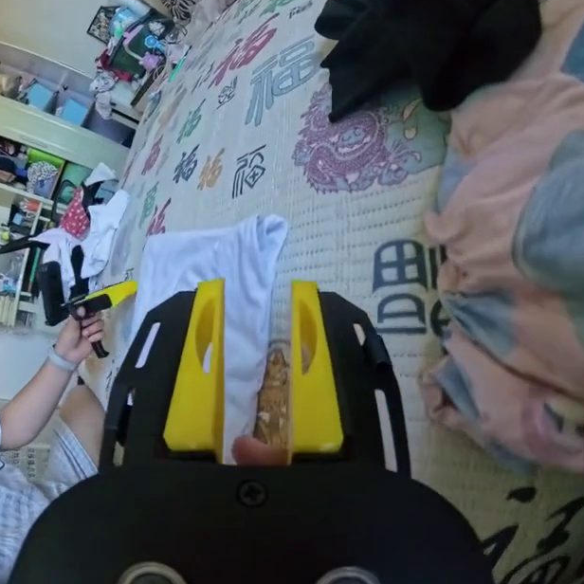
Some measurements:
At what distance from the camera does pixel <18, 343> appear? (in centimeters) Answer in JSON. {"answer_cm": 143.5}
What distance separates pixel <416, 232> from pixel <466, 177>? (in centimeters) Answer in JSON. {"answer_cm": 5.6}
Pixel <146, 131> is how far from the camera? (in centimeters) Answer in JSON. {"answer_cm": 70.5}
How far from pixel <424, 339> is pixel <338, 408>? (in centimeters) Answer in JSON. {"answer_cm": 8.9}
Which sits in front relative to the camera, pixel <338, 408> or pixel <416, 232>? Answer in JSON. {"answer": "pixel <338, 408>"}
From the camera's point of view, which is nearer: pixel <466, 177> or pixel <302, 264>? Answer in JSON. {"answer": "pixel <466, 177>"}
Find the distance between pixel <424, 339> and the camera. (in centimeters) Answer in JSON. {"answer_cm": 13.6}
